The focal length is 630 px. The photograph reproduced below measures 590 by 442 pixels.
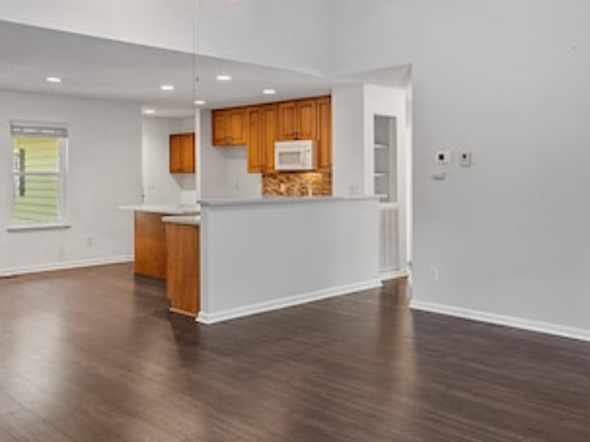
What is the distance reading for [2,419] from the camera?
3.43 meters

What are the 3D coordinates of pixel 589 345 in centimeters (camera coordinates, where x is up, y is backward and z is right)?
(-90, -481, 217)

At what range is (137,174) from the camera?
909 centimetres

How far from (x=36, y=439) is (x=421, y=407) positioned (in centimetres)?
199

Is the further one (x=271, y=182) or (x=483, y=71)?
(x=271, y=182)

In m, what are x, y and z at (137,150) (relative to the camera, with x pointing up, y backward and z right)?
(1.03, -9.06, -2.28)

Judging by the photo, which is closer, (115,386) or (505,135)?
(115,386)

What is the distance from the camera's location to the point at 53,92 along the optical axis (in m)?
7.95

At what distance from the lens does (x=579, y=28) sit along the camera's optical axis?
4.75 metres

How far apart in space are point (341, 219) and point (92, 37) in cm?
311

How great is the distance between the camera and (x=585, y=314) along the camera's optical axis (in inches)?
194

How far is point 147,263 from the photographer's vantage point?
25.6 feet

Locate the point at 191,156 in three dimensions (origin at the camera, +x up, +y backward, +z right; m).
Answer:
(1.10, -10.48, -1.73)

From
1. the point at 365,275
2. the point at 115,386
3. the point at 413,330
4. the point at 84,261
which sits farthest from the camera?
the point at 84,261

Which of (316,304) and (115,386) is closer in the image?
(115,386)

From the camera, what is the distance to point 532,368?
168 inches

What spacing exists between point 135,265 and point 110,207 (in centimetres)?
127

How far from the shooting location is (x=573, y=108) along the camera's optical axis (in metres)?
4.83

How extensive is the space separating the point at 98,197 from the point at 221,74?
3271mm

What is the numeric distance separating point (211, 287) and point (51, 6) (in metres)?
2.59

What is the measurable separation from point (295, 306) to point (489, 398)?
8.52 feet

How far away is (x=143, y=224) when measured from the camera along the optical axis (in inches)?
306

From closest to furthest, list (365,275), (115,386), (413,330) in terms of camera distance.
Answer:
(115,386), (413,330), (365,275)
